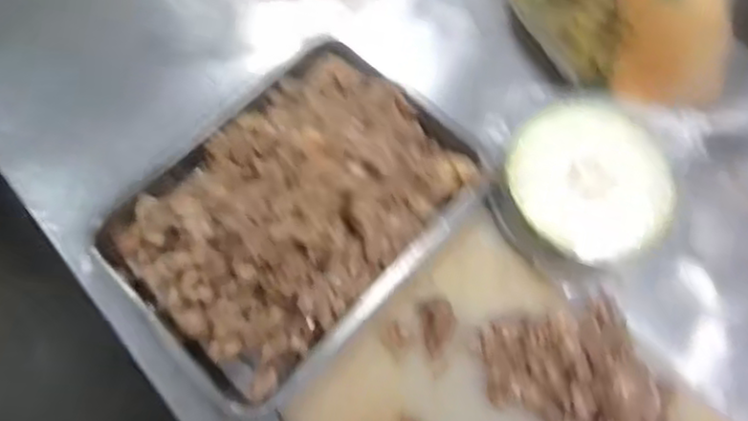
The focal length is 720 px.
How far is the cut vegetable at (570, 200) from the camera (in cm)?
75.6
